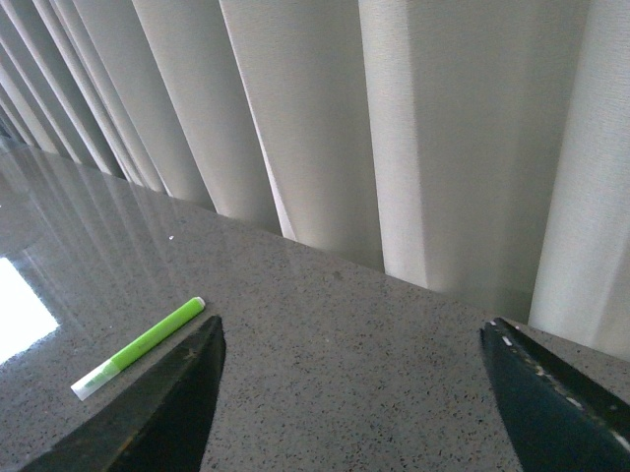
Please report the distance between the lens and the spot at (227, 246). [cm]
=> Estimated at 49.6 cm.
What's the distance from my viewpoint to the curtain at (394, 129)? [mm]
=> About 286 mm.
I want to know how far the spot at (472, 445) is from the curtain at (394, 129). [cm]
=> I get 21.8 cm.
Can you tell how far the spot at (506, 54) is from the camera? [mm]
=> The spot at (506, 54) sits about 267 mm away.
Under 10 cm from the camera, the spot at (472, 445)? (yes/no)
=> no
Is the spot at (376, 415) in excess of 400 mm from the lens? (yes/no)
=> no
